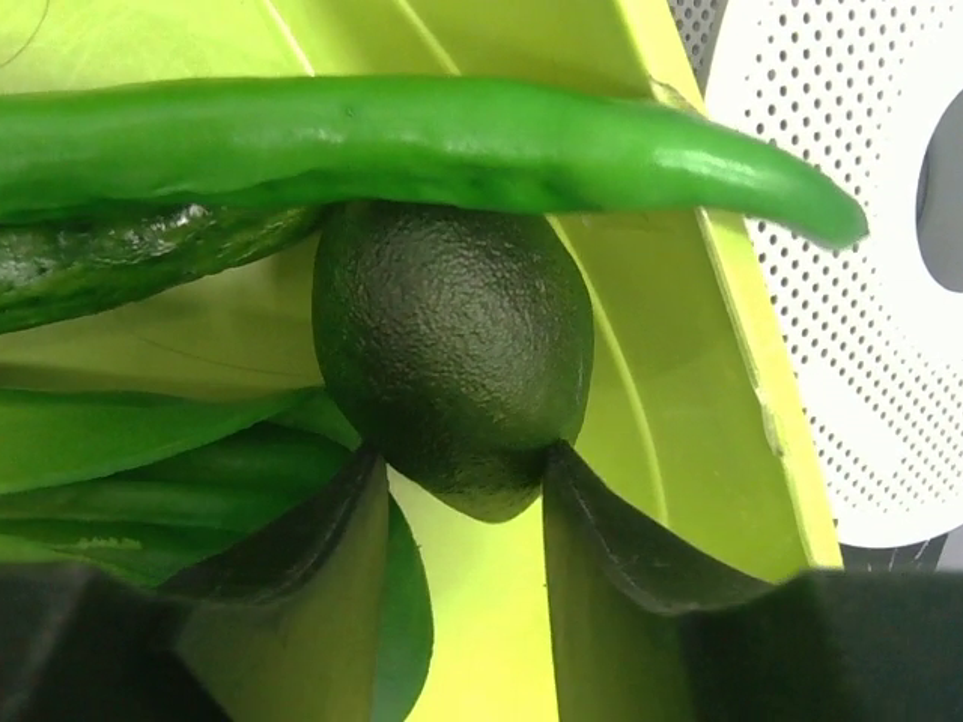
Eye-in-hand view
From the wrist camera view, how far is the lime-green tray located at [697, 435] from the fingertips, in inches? approximately 2.3 inches
